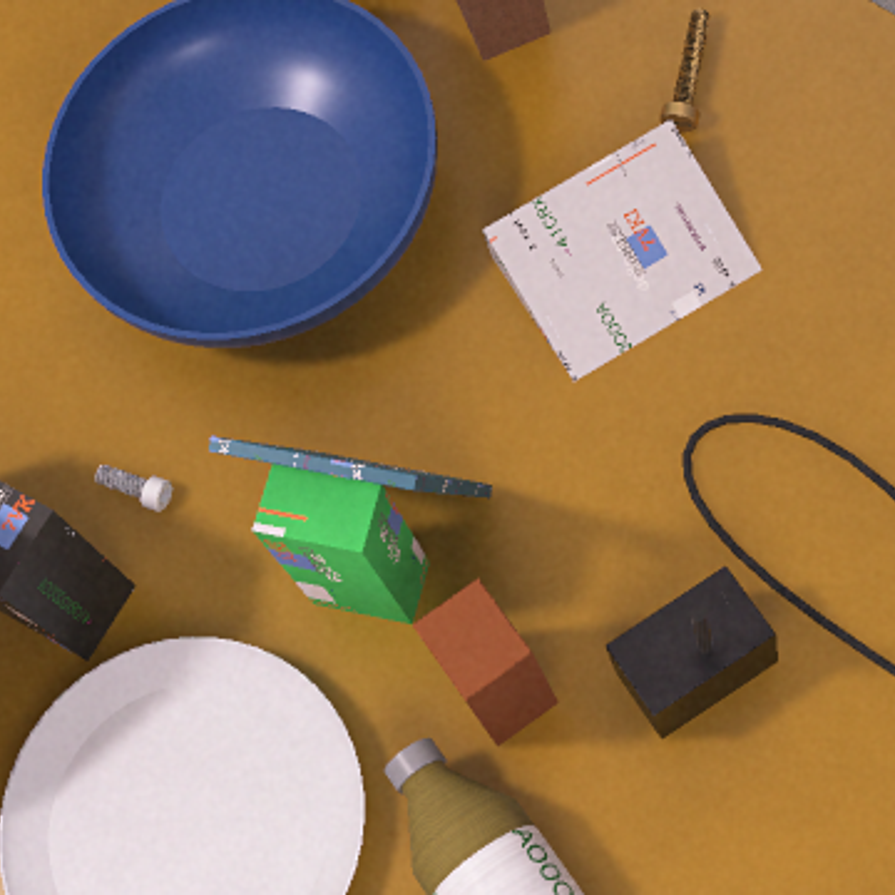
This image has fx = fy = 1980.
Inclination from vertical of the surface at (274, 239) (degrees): 90°
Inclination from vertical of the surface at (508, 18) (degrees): 0°
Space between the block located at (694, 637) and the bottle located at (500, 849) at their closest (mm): 80 millimeters
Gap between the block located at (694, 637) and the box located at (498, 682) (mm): 35 millimeters
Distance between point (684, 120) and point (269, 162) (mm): 252 millimeters
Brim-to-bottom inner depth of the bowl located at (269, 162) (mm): 53 millimeters
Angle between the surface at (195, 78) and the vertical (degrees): 58°
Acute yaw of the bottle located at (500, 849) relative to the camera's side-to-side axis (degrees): 56°
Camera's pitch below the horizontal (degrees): 67°
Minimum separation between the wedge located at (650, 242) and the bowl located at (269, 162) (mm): 34 millimeters
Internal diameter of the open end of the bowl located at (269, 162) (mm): 226 millimeters
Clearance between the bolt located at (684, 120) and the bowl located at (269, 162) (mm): 132 millimeters
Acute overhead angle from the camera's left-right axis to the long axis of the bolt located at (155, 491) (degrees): 23°
